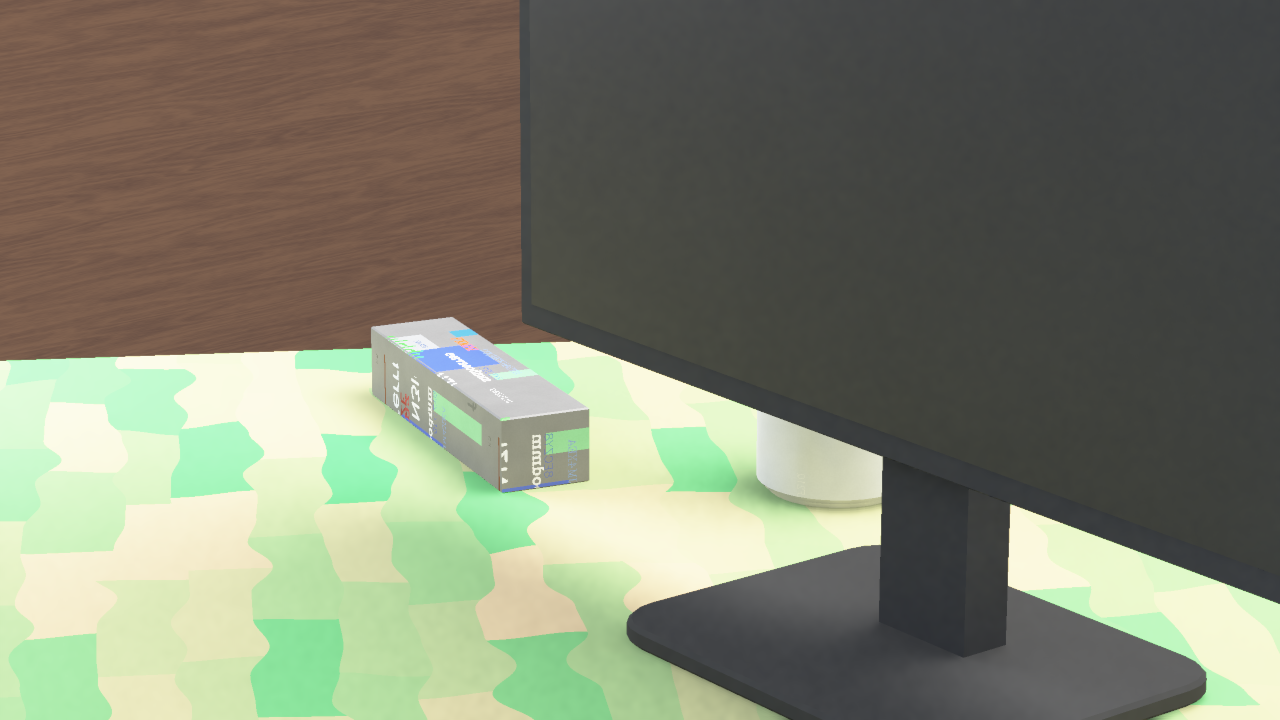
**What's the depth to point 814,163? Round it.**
1.5m

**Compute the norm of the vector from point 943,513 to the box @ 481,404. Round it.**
0.3m

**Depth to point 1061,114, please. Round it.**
1.4m

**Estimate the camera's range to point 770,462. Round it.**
1.7m

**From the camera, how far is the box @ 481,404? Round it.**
1.8m

